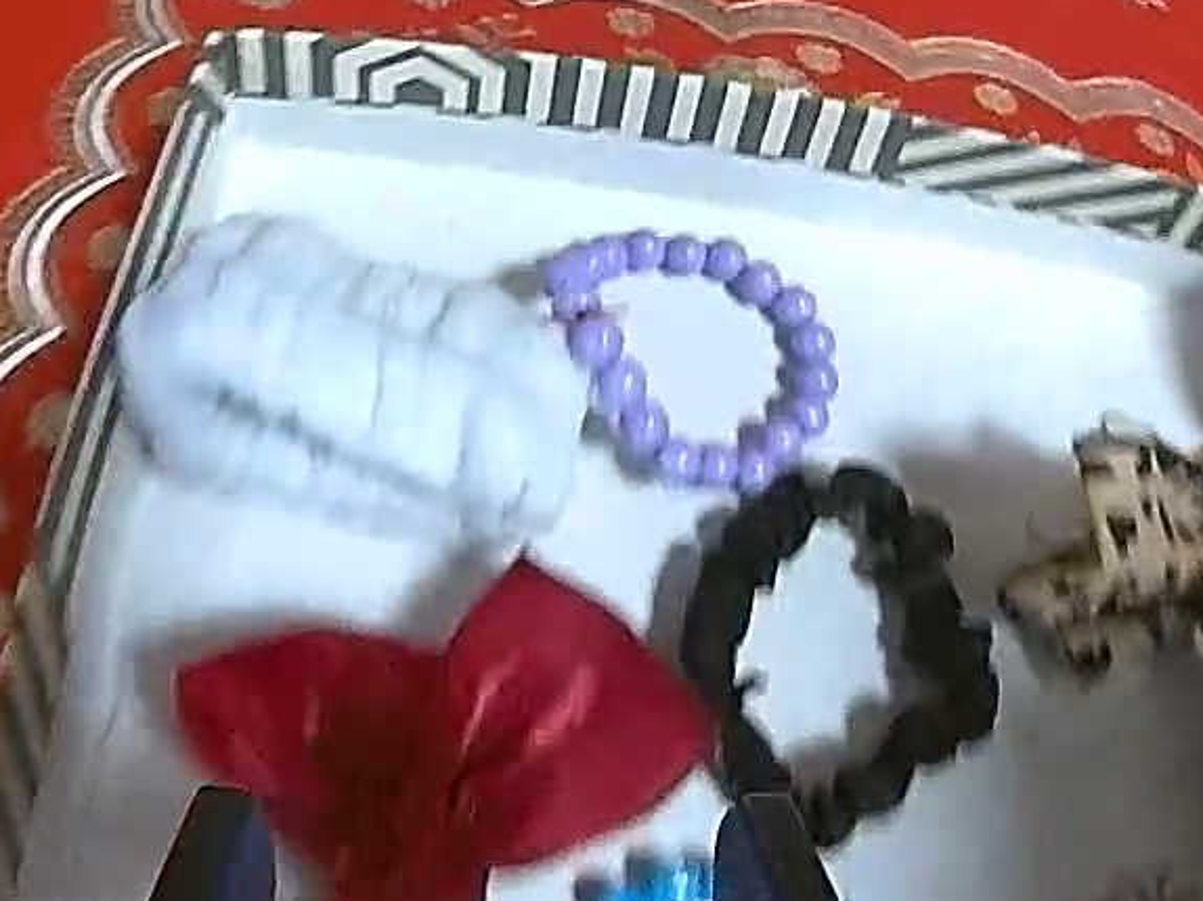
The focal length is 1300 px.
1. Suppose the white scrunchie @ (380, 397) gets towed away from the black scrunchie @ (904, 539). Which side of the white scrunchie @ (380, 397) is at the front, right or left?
Left
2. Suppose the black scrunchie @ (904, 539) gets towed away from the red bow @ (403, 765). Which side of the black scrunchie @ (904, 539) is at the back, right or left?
Left
